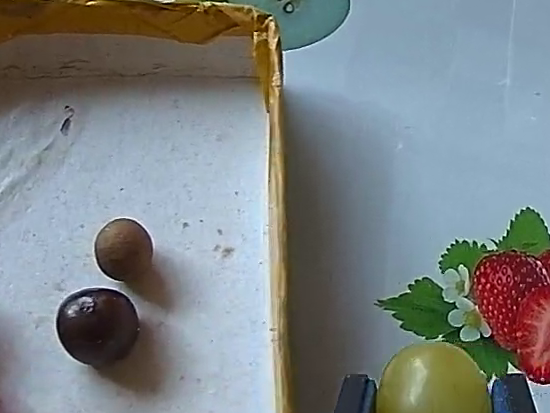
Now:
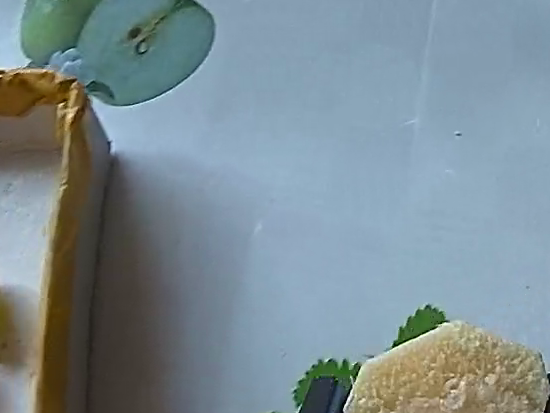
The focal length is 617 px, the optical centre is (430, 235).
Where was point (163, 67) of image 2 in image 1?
[308, 25]
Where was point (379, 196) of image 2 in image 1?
[486, 131]
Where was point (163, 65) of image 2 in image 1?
[308, 23]
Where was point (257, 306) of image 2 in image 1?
[405, 201]
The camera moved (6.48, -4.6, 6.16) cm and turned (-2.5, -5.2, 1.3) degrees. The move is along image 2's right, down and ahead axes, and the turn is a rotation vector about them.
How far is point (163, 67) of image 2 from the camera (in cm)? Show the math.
Same point in image 1: (308, 25)
Lens distortion: too large to triangulate
Depth ≈ 20.7 cm
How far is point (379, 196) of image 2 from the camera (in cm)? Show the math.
Same point in image 1: (486, 131)
Lens distortion: small
Corrected for the turn = (486, 131) rotated by (2.5, 5.2, -1.3) degrees = (541, 100)
Shift in x = 541 − 379 = 162 px
Pixels from centre = 541 − 430 = 111 px
Depth = (focal length × move right − pixels from centre × move ahead) / shift = (617 × 6.48 − 111 × 6.16) / 162 = (3998.16 − 683.76) / 162 = 3314.4 / 162 = 20.5 cm
